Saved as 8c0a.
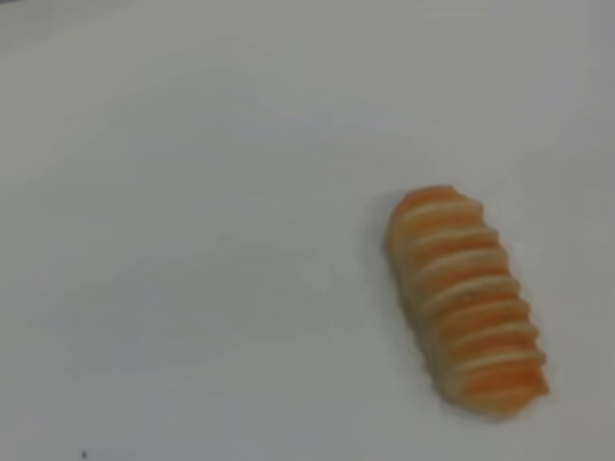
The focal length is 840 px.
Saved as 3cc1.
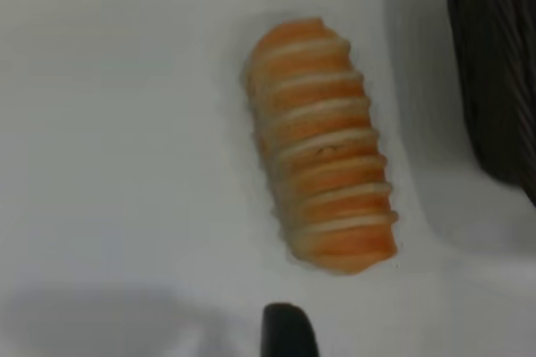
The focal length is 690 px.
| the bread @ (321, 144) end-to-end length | 13.1 centimetres |
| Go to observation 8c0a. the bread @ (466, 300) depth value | 45.7 centimetres |
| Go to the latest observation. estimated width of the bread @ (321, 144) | 6.2 centimetres |
